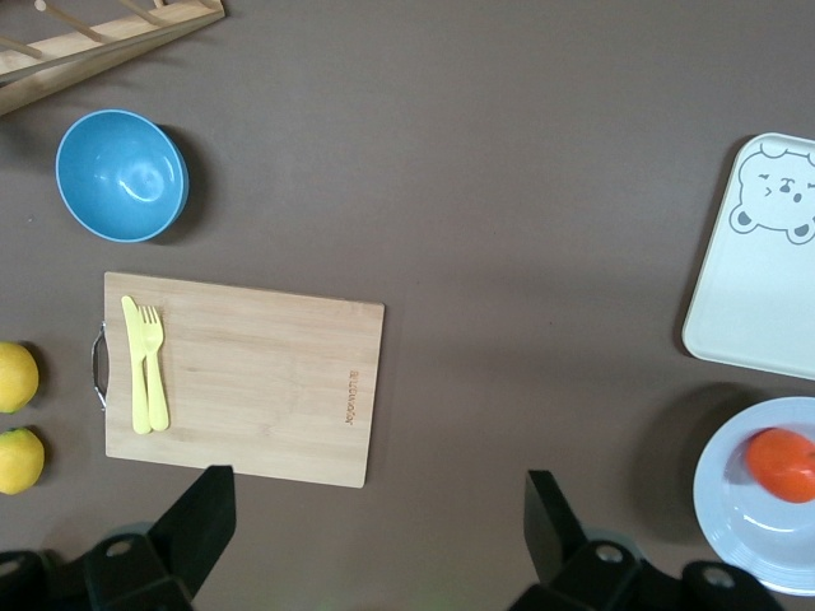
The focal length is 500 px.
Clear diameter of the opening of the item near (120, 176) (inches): 4.9 in
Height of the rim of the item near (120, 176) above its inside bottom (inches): 1.5 in
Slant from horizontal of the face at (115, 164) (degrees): 25 deg
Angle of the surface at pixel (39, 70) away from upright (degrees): 1 deg
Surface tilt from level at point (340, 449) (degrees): 1 deg
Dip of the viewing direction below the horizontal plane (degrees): 79 deg
